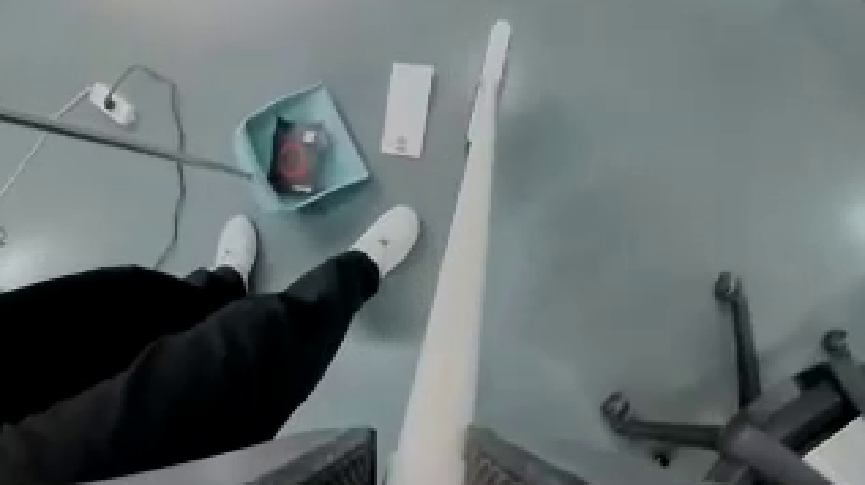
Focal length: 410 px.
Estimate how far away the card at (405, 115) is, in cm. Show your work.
Actual size ≈ 20.8 cm
Edge pixels: (400, 156), (413, 67)
Apparent size = √((413 − 400)² + (156 − 67)²) = 90 px
Depth = focal length × actual size / apparent size = 410 × 20.8 / 90 = 94.8 cm
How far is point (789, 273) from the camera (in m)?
0.828
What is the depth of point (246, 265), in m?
0.987
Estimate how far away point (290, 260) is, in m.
1.007
